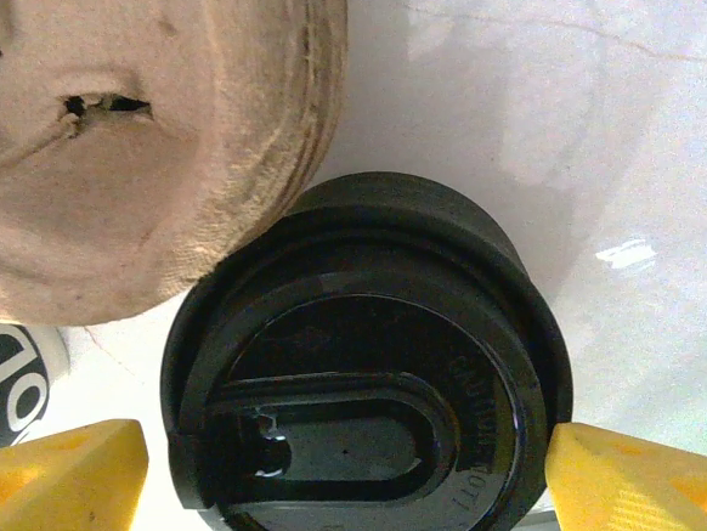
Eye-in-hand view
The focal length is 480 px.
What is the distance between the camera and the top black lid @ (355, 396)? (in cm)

8.7 centimeters

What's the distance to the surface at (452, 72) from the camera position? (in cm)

12.0 centimeters

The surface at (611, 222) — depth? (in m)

0.125 meters

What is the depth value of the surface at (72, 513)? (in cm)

6.9 centimeters

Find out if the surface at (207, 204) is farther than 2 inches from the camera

yep

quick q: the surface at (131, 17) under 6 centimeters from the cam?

nope

